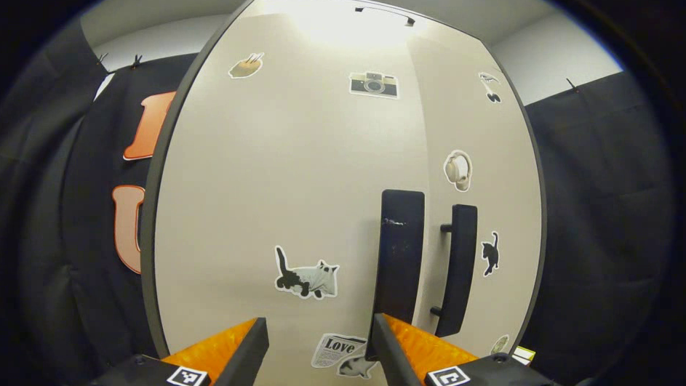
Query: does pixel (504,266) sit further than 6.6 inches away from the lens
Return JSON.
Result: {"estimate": true}
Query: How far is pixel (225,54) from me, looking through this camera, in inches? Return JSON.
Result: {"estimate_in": 8.7}
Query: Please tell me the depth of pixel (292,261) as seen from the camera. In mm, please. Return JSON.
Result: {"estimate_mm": 188}
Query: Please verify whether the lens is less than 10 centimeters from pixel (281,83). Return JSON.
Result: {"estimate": false}
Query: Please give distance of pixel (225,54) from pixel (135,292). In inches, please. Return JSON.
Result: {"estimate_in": 29.9}
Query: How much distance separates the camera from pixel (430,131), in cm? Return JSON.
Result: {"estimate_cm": 23.9}
